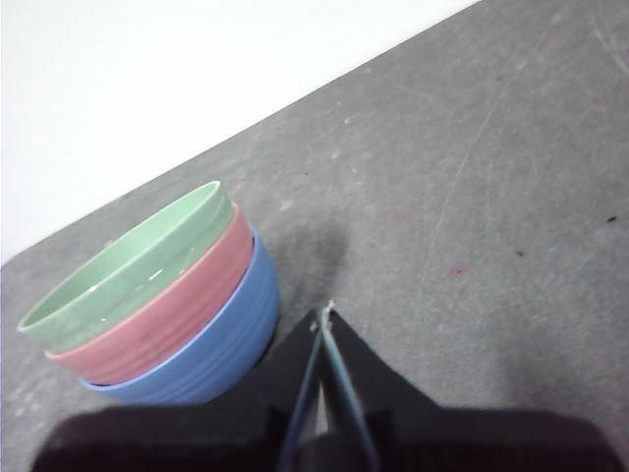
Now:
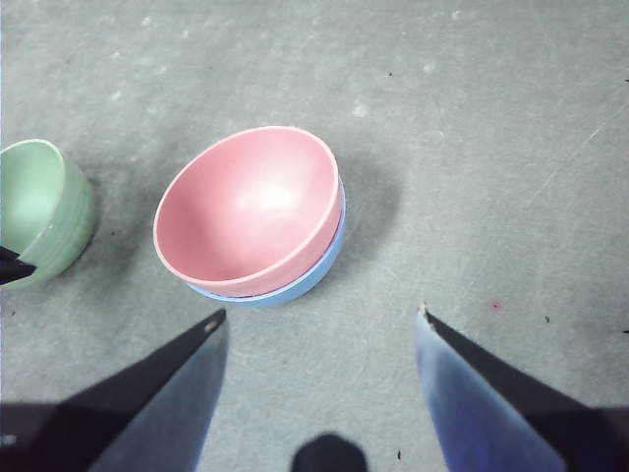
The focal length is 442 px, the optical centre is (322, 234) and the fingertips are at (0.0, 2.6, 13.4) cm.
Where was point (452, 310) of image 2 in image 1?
[417, 297]
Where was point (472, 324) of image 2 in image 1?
[441, 299]
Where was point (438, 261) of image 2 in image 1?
[387, 266]
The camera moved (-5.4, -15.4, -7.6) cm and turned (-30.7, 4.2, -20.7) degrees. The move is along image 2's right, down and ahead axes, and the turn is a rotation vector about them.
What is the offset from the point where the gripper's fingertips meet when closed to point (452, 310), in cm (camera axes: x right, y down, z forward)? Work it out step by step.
Match in image 1: (417, 297)
Lens distortion: small
Corrected for the turn = (417, 297) rotated by (30.7, -4.2, 20.7) degrees = (403, 83)
Disparity in y = 83 - 310 = -227 px
Pixels from centre = 83 - 234 = -151 px
Depth = (focal length × move down - pixels from centre × move ahead) / disparity = (442 × (-15.4) - (-151) × (-7.6)) / (-227) = (-6806.8 - 1147.6) / (-227) = -7954.4 / (-227) = 35.0 cm
Right of the camera = (x - centre x) × depth / focal length = (452 - 322) × 35.0 / 442 = 10.3 cm
Down from the camera = (y - centre y) × depth / focal length = (310 - 234) × 35.0 / 442 = 6.0 cm
Offset = (right, down, depth) - fingertips = (10.3, 6.0, 35.0) - (0.0, 2.6, 13.4) = (10.3, 3.4, 21.6) cm
Would the fingertips close on that exact spot? no
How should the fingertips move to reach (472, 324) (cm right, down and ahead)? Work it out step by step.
Match in image 1: (441, 299)
Lens distortion: small
Corrected for the turn = (441, 299) rotated by (30.7, -4.2, 20.7) degrees = (424, 94)
Disparity in y = 94 - 324 = -230 px
Pixels from centre = 94 - 234 = -140 px
Depth = (focal length × move down - pixels from centre × move ahead) / disparity = (442 × (-15.4) - (-140) × (-7.6)) / (-230) = (-6806.8 - 1064) / (-230) = -7870.8 / (-230) = 34.2 cm
Right of the camera = (x - centre x) × depth / focal length = (472 - 322) × 34.2 / 442 = 11.6 cm
Down from the camera = (y - centre y) × depth / focal length = (324 - 234) × 34.2 / 442 = 7.0 cm
Offset = (right, down, depth) - fingertips = (11.6, 7.0, 34.2) - (0.0, 2.6, 13.4) = (11.6, 4.4, 20.8) cm
Would the fingertips close on that exact spot? no
